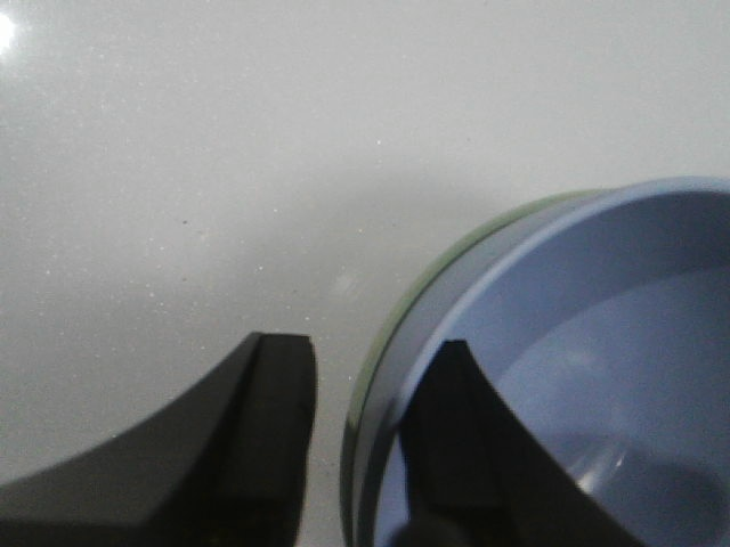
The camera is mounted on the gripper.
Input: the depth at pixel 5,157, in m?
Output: 0.164 meters.
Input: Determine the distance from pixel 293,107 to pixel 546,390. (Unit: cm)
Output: 11.5 centimeters.
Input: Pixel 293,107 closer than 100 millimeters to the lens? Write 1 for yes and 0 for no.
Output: 0
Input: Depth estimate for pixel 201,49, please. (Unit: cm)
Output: 17.3 centimeters.
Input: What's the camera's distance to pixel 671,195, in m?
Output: 0.125 meters.
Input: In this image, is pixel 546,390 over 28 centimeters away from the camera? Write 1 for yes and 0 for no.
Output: 0
